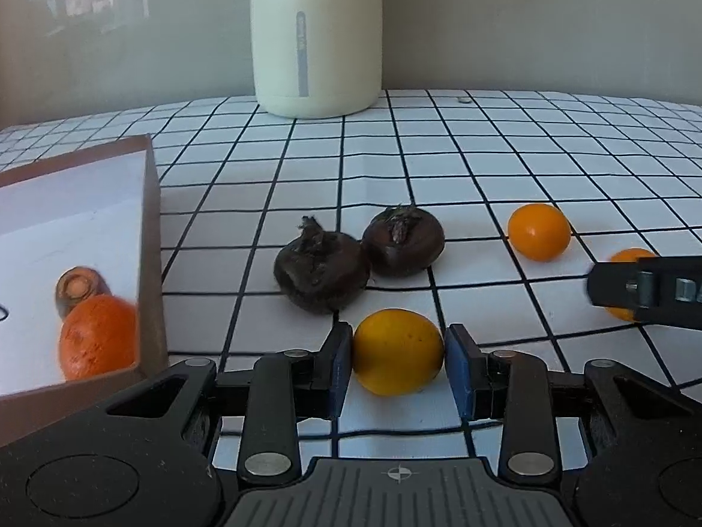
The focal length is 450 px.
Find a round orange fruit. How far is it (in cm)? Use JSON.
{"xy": [538, 230], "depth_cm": 21.8}
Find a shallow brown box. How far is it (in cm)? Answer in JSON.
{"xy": [85, 219], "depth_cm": 24.5}
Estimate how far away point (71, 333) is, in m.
0.127
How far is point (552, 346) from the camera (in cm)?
18.0
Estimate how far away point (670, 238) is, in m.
0.252
